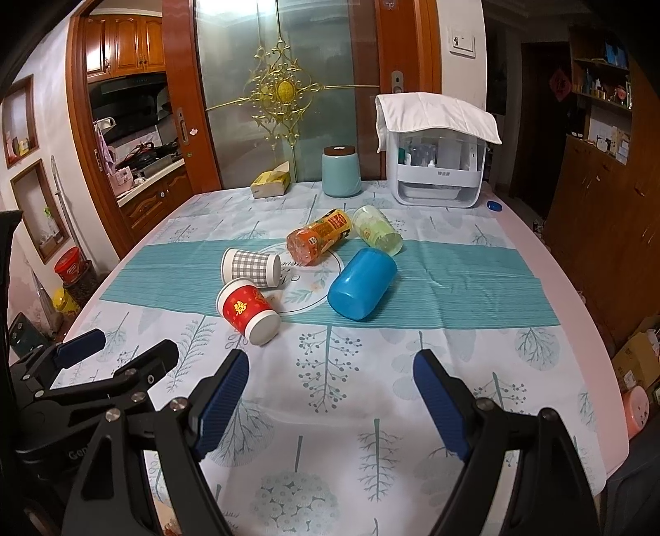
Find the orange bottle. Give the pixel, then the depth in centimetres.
[320, 241], 43.8 cm
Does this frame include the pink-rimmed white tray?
No
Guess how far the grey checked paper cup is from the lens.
37.7 cm
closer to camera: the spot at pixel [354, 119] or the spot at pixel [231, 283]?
The spot at pixel [231, 283]
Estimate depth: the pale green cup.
43.5 cm
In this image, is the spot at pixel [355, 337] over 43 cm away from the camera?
No
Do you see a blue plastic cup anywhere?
Yes
